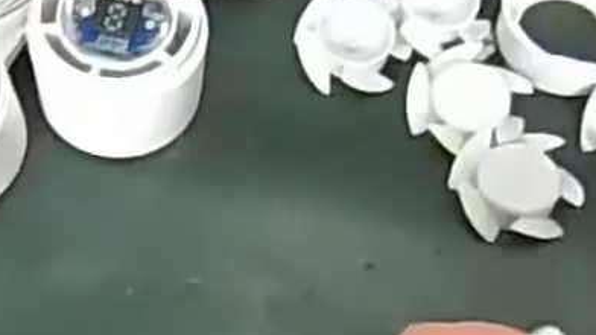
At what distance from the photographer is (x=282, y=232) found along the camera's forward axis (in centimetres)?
37.1

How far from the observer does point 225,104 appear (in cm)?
38.7

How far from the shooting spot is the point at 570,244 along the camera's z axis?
1.228 ft

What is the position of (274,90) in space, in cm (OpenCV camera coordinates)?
(-0.9, -2.8, 39.2)

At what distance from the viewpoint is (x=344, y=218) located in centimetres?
37.4

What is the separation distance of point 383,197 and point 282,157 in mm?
38

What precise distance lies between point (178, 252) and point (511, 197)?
0.113 meters

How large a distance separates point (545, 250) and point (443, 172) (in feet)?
0.137

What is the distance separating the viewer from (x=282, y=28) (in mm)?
403

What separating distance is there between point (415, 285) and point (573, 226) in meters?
0.057

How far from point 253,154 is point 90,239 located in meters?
0.065

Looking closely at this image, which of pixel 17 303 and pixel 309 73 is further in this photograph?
pixel 309 73

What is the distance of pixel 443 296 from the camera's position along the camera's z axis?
1.206ft

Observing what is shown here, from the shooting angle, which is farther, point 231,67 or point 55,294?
point 231,67

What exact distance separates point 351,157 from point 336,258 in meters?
0.037

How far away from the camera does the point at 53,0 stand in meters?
0.342

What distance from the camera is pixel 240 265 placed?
0.366 metres

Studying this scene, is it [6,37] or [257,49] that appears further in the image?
[257,49]

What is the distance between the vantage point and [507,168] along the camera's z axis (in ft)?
1.225

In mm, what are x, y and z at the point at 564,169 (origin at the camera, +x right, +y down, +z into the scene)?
(89, 0, 376)

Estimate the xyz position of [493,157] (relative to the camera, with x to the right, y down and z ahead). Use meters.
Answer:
(0.066, -0.004, 0.376)
